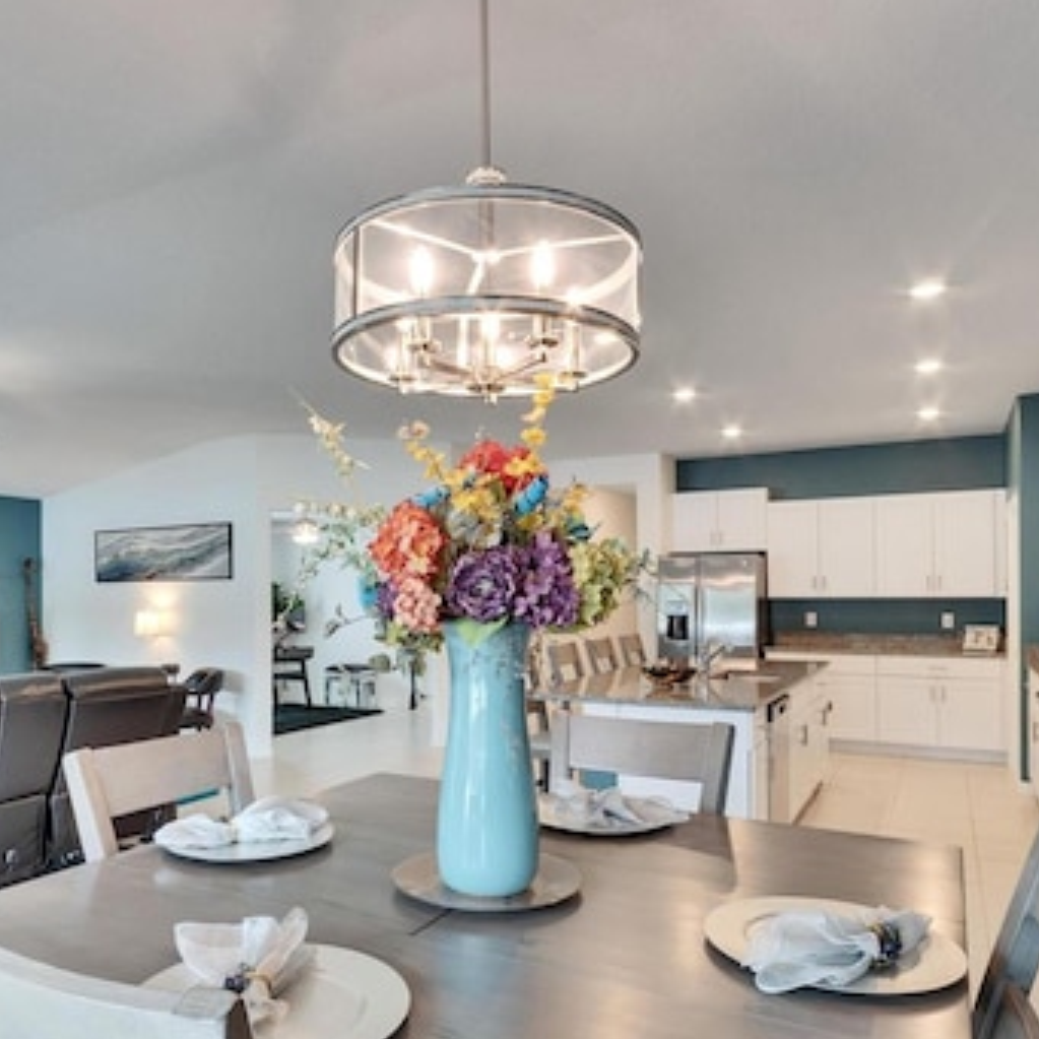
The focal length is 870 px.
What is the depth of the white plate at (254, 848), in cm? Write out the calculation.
Opposite edges: (157, 848), (333, 838)
Actual size ≈ 35.0 cm
Apparent size = √((333 − 157)² + (848 − 838)²) = 176 px
Distance = focal length × actual size / apparent size = 870 × 35.0 / 176 = 173.0 cm
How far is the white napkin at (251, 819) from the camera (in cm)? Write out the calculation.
Opposite edges: (156, 833), (328, 819)
Actual size ≈ 35.2 cm
Apparent size = √((328 − 156)² + (833 − 819)²) = 173 px
Distance = focal length × actual size / apparent size = 870 × 35.2 / 173 = 177.0 cm
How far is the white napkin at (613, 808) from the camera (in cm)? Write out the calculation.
Opposite edges: (538, 808), (690, 812)
Actual size ≈ 34.1 cm
Apparent size = √((690 − 538)² + (812 − 808)²) = 152 px
Distance = focal length × actual size / apparent size = 870 × 34.1 / 152 = 195.2 cm
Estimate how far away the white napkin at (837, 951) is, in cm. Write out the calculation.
Opposite edges: (744, 943), (924, 943)
Actual size ≈ 24.2 cm
Apparent size = 924 − 744 = 180 px
Distance = focal length × actual size / apparent size = 870 × 24.2 / 180 = 117.0 cm
